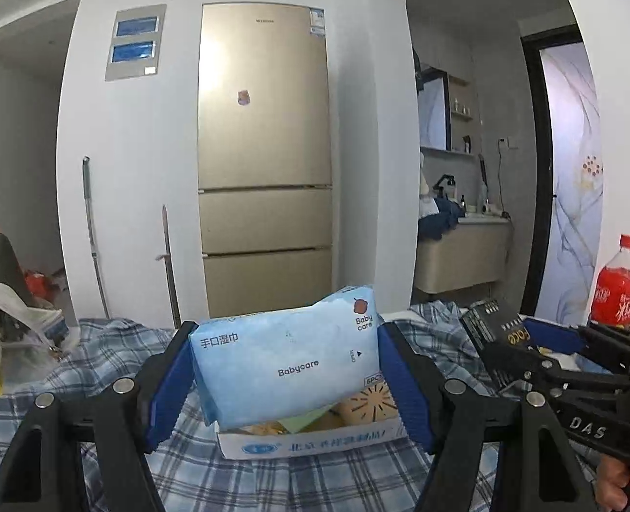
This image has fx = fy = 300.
What distance is the spot at pixel x=284, y=363 from the camera at?
Approximately 10.1 cm.

How far is the spot at pixel x=246, y=376 from where the picture was taken?
Maybe 9.8 cm.

Can you tell how much farther the camera is from the spot at pixel x=370, y=163 than from the spot at pixel x=122, y=401?
That's about 131.5 cm.

Please report the distance between the lens and the spot at pixel x=529, y=125.
Around 152.2 cm.

For this image, determine the depth of the spot at pixel x=210, y=303.
Estimated at 114.1 cm.

What's the length of the vector from the spot at pixel x=210, y=303 to the spot at pixel x=199, y=343?
The distance is about 112.2 cm.

